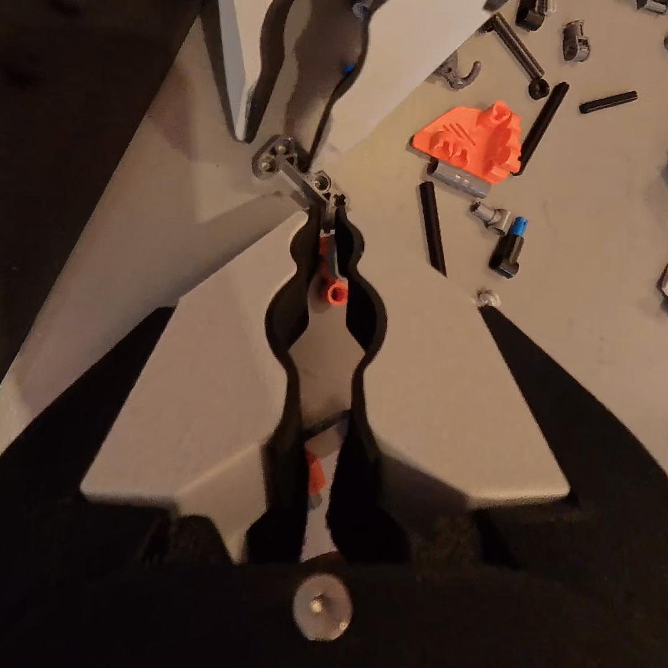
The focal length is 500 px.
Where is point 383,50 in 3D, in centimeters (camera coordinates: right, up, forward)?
(1.2, 6.9, 11.3)

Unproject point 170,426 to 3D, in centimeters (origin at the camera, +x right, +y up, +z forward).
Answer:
(-2.3, -1.2, 7.4)

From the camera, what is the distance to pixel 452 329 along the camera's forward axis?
0.091m

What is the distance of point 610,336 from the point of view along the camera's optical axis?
0.715 ft

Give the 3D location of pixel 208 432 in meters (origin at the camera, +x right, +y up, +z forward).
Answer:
(-0.018, -0.013, 0.074)

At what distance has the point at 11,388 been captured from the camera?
0.139m

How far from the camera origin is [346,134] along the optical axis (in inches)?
5.24

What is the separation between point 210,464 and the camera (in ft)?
0.229

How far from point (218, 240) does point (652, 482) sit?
125mm

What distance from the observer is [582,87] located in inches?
7.95

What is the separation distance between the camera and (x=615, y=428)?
2.99 inches

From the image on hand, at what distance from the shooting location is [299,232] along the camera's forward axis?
116 millimetres

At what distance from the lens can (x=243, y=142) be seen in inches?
6.06
